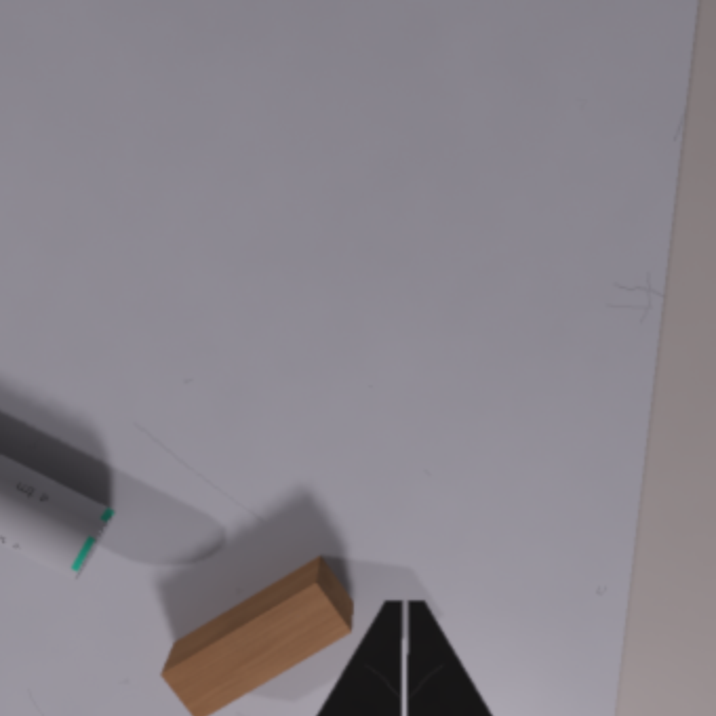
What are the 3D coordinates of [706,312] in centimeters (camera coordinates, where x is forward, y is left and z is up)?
(24.6, -10.0, 1.3)

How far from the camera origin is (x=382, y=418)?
0.845 feet

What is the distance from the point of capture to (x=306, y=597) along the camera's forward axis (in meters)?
0.256

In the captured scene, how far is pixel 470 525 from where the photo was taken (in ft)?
0.872

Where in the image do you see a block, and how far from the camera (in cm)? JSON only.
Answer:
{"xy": [260, 639], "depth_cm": 26.0}

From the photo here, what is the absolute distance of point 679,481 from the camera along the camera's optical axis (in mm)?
260

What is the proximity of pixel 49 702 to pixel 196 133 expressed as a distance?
0.182 metres

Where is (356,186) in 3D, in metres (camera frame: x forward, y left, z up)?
(0.240, 0.000, 0.048)

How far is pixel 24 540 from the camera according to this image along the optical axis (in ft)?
0.815

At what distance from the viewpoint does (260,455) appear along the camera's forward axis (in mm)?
262

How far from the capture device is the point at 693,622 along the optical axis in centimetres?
27.2

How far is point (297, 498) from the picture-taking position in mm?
265
